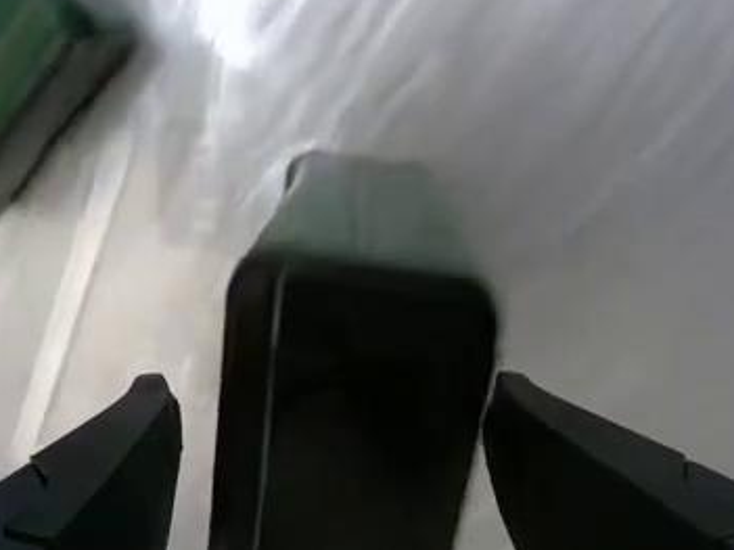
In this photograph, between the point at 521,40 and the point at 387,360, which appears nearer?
the point at 387,360

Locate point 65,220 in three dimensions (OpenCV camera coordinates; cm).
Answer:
(-7.7, -1.4, 16.5)

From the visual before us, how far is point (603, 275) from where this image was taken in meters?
0.17

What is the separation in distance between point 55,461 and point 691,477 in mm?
68

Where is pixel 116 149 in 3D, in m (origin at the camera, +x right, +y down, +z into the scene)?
(-0.062, -0.031, 0.161)

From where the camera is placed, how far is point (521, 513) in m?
0.10

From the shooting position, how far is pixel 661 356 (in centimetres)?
18.2

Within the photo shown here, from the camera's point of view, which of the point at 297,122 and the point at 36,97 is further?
the point at 297,122

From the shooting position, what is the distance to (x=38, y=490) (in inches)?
2.46

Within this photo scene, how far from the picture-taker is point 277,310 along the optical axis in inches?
3.39

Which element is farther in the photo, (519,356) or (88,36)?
(519,356)

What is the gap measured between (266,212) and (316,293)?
3.33 inches

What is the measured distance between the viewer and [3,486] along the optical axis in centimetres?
6.3

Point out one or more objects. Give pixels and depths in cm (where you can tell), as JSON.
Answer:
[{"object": "black tin", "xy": [356, 431], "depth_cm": 9.1}, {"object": "green-labelled jar", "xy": [371, 216]}]

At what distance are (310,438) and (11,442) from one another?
0.14 metres

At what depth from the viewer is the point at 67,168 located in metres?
0.16

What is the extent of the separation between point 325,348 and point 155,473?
2.7 cm

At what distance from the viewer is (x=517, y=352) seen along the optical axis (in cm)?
18.1
